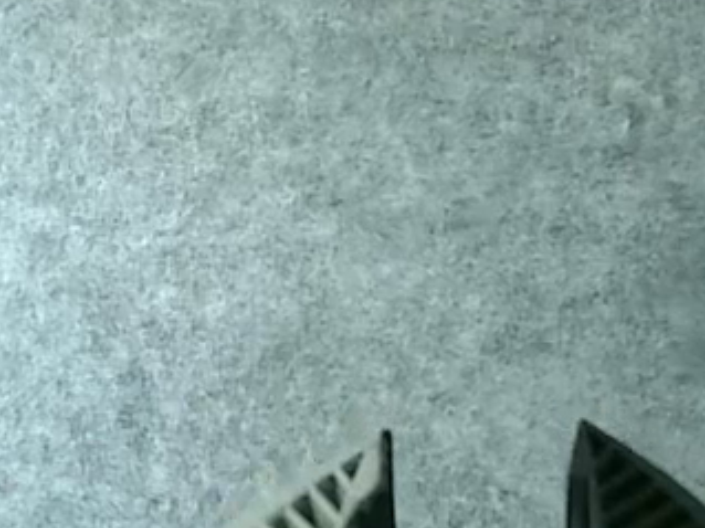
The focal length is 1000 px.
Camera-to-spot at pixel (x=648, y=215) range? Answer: 20.8 centimetres.
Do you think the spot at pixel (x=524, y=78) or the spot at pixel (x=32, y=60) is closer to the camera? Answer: The spot at pixel (x=524, y=78).
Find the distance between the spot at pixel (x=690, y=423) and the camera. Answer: 19.9 centimetres.
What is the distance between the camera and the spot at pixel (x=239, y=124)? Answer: 24.7 centimetres.
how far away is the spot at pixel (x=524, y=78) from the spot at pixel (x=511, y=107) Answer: 0.7 centimetres.
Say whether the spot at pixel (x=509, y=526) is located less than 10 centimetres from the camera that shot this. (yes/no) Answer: No.
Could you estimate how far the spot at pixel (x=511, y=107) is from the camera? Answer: 22.3 centimetres.
